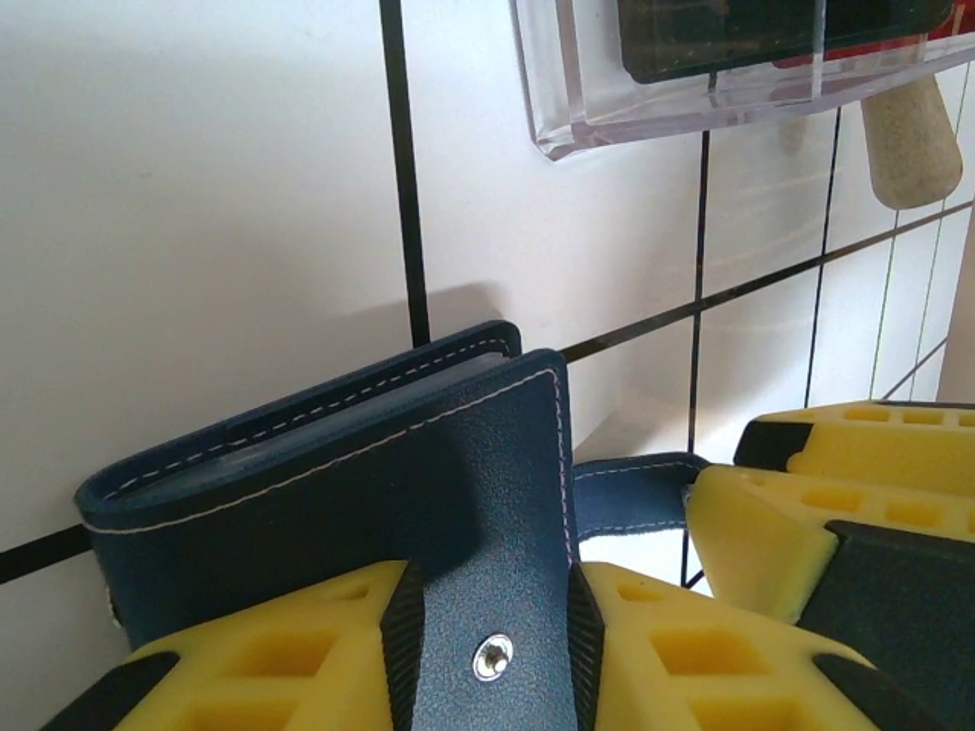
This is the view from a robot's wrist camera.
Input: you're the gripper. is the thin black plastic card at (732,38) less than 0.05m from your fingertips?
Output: no
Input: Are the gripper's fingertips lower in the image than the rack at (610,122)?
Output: Yes.
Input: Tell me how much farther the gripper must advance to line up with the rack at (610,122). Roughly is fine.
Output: Roughly 6cm ahead of the tips.
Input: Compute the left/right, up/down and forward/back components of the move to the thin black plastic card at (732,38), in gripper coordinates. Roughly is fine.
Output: It's 4cm to the right, 8cm up and 6cm forward in the gripper's frame.
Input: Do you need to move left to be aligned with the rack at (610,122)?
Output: no
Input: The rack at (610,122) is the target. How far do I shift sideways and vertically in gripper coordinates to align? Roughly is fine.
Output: To line the gripper up with the rack at (610,122) in its own frame, it should move 2cm to the right and 6cm up.
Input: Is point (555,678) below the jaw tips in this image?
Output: Yes.
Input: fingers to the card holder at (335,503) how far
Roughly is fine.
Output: About 3cm from the card holder at (335,503).
